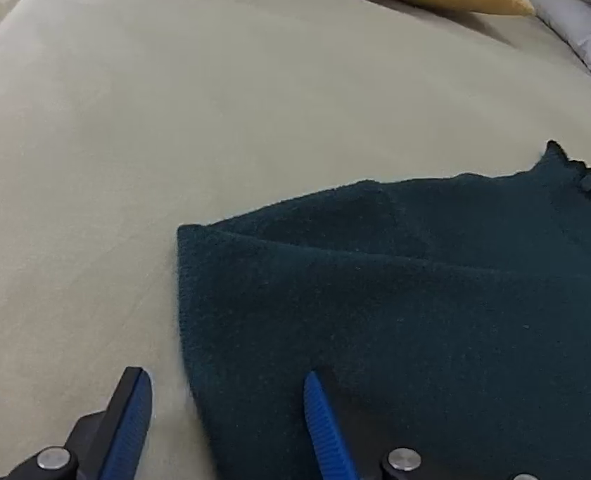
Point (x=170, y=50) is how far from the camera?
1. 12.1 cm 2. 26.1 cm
2. 26.1 cm

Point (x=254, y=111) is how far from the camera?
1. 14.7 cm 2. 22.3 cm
2. 22.3 cm

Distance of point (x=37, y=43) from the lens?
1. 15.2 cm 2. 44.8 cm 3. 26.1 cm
3. 26.1 cm

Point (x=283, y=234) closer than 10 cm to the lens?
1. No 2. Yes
1. No

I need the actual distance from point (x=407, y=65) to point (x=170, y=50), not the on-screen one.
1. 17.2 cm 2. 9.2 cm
1. 17.2 cm

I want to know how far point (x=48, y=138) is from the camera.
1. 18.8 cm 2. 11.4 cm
1. 18.8 cm

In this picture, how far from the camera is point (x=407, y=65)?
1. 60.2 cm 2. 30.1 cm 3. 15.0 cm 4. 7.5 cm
2. 30.1 cm

